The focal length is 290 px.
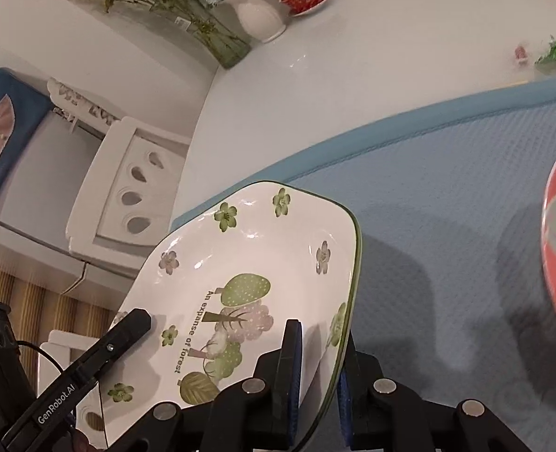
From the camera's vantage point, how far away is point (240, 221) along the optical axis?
20.0cm

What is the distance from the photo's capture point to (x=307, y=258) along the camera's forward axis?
0.15 meters

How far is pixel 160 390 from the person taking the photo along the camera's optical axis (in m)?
0.16

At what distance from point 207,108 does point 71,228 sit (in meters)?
0.39

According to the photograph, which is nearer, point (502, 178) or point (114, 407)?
point (114, 407)

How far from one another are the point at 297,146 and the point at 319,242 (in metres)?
0.22

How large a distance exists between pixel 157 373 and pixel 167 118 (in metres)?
0.73

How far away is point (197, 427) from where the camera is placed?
0.200 ft

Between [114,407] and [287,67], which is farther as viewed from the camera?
[287,67]

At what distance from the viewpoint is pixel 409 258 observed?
0.627 feet

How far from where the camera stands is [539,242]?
133mm

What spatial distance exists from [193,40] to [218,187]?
1.882 ft

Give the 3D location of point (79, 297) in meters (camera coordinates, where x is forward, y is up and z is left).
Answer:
(1.065, -0.293, 0.921)

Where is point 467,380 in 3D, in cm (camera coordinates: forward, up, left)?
(13.1, -9.4, -11.7)

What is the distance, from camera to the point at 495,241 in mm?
154

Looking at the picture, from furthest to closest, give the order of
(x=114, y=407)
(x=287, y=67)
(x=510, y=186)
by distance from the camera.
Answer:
(x=287, y=67), (x=510, y=186), (x=114, y=407)

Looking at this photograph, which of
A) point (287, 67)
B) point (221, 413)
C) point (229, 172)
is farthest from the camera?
point (287, 67)

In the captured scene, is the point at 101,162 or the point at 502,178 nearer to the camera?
the point at 502,178

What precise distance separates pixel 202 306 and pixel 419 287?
151 mm

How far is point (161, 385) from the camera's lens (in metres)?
0.16

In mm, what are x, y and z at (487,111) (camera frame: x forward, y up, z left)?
(188, 106, -176)

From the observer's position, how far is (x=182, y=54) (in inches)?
25.27

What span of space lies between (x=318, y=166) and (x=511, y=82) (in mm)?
227
